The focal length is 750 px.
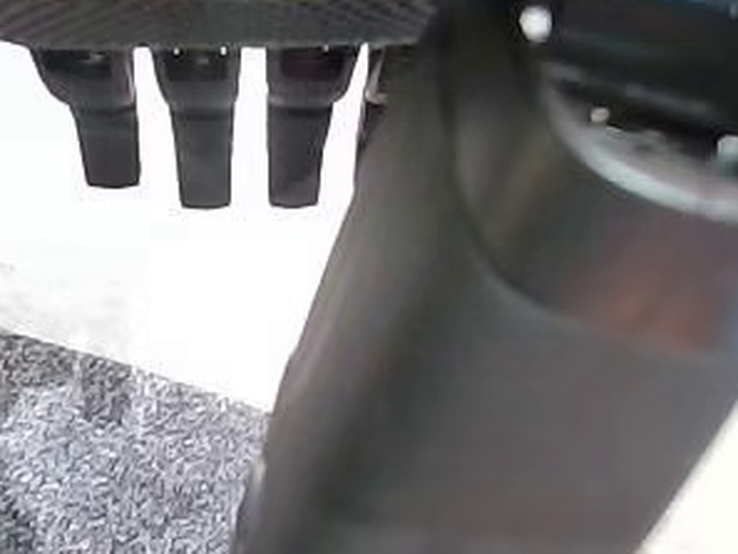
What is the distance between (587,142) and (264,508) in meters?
0.051

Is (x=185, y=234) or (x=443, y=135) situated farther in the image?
(x=185, y=234)

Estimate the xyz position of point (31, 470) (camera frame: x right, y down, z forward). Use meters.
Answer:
(-0.217, 0.125, 0.465)

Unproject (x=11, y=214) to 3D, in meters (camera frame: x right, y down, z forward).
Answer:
(-0.245, -0.042, 0.484)

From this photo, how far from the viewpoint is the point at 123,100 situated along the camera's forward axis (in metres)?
0.144

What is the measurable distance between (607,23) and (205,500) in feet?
1.678

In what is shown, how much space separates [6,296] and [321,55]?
41.6cm

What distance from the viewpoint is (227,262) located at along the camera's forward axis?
0.553 meters

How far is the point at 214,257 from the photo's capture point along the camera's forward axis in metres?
0.549

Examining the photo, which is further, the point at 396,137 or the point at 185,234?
the point at 185,234

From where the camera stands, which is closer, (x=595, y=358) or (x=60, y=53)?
(x=595, y=358)

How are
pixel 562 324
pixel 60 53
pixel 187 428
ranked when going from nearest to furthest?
pixel 562 324
pixel 60 53
pixel 187 428

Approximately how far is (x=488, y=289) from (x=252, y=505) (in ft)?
0.147

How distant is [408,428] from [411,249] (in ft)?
0.048

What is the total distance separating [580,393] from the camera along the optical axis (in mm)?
57

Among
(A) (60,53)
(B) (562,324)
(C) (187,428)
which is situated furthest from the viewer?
(C) (187,428)

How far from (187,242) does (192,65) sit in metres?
0.424

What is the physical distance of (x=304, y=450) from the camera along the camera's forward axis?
0.072 meters

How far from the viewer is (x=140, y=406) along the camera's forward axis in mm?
504

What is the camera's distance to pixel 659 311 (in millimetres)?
52

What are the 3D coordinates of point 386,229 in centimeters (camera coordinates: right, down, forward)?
(0.1, -0.4, 6.2)

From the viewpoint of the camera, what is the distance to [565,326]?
0.053m

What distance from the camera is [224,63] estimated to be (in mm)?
133
